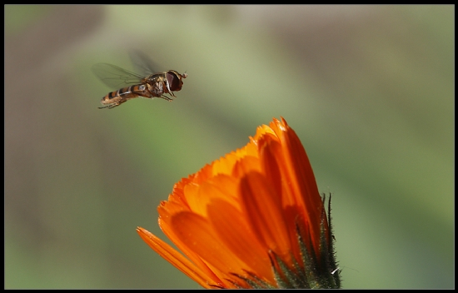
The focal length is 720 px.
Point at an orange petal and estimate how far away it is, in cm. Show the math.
Location: (265, 212)
Opposite edges: (248, 173), (283, 256)
Size in pixels = sqrt((283 - 248)^2 + (256 - 173)^2) = 90 px
Physical size ≈ 1.1 cm
Distance = focal length * physical size / size in pixels = 720 * 1.1 / 90 = 8.8 cm
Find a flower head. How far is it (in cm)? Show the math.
Location: (251, 218)
Opposite edges: (141, 235), (324, 208)
Size in pixels = sqrt((324 - 141)^2 + (235 - 208)^2) = 185 px
Physical size ≈ 2.3 cm
Distance = focal length * physical size / size in pixels = 720 * 2.3 / 185 = 9.0 cm
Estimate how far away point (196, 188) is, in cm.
8.6
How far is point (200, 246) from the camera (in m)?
0.087
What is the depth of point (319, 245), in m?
0.089
